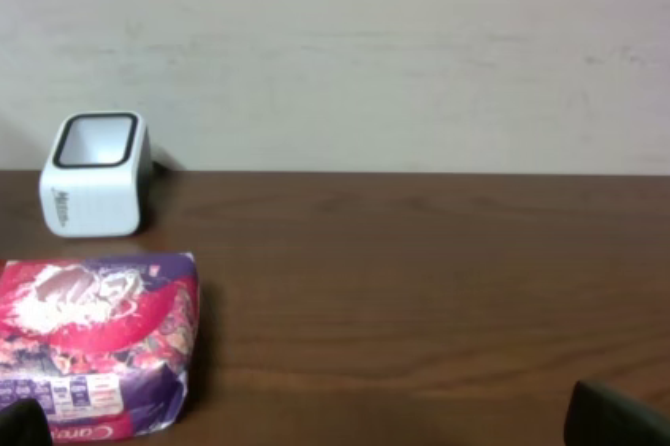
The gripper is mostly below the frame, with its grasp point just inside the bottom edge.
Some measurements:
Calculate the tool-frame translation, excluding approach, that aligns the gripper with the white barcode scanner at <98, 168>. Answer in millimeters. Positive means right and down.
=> -181, 54
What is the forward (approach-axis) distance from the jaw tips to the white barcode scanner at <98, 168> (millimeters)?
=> 380
